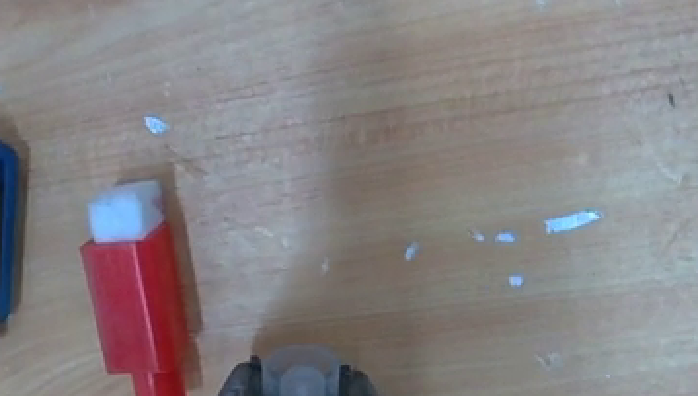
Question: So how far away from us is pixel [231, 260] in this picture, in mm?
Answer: About 146mm

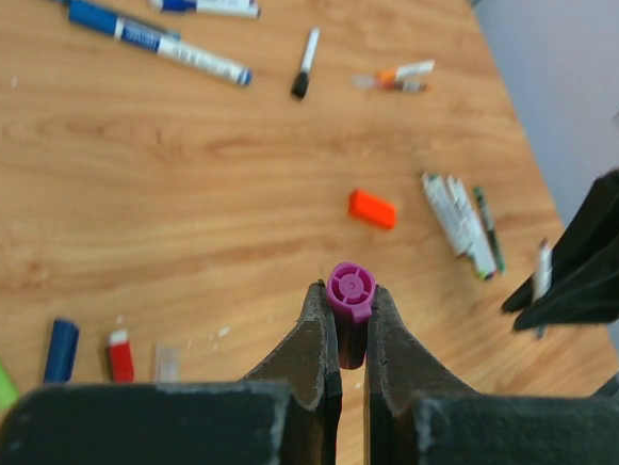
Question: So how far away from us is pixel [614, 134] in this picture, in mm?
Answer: About 661mm

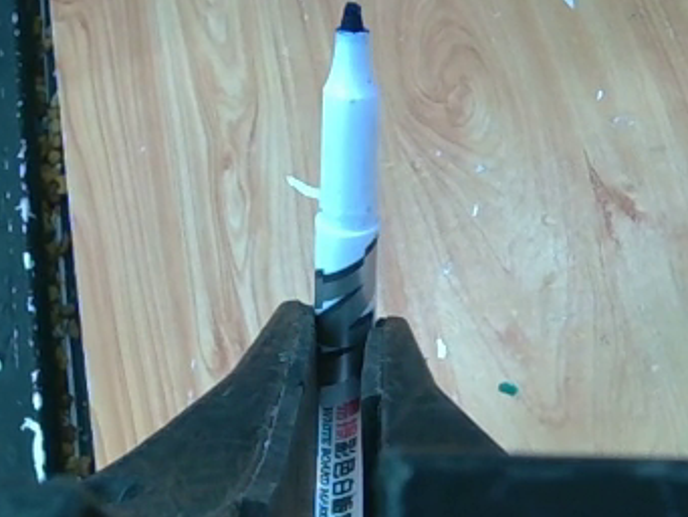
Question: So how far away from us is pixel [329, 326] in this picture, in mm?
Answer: About 131mm

